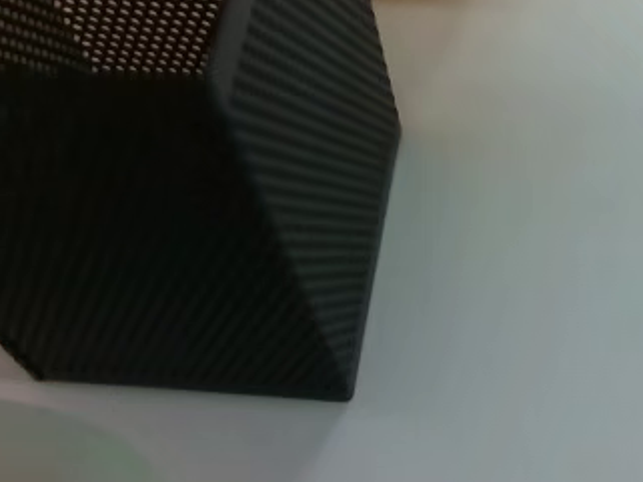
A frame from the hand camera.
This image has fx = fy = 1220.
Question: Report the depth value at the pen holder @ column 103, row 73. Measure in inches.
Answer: 6.5 in

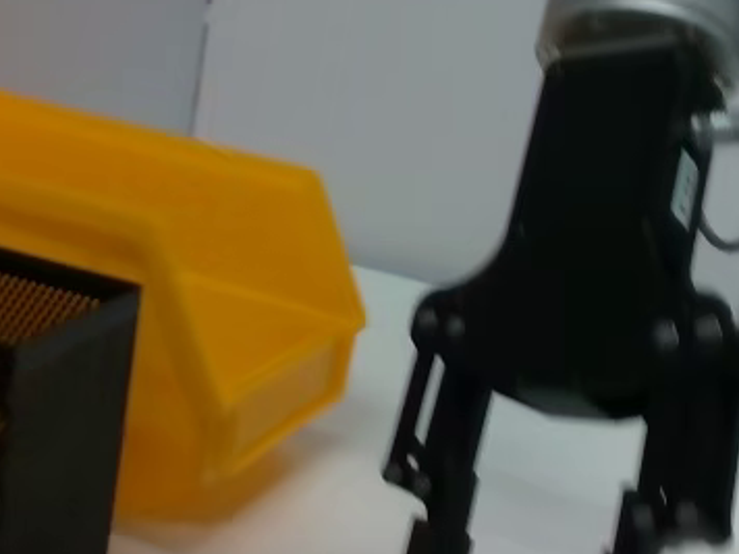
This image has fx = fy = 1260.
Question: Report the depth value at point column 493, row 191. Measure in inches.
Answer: 33.9 in

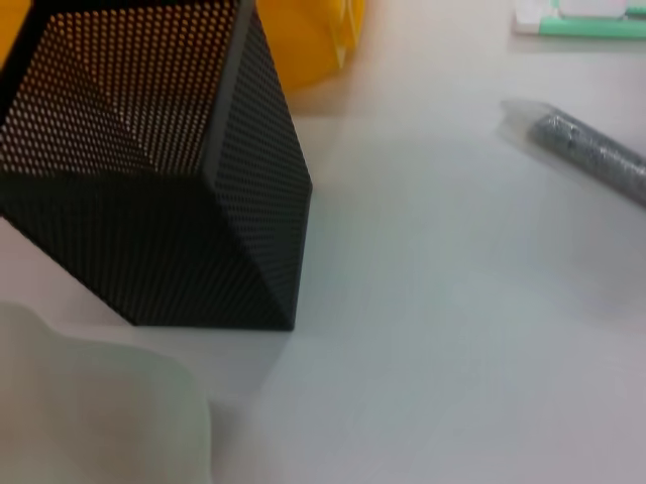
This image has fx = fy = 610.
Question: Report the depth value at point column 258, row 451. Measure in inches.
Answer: 8.9 in

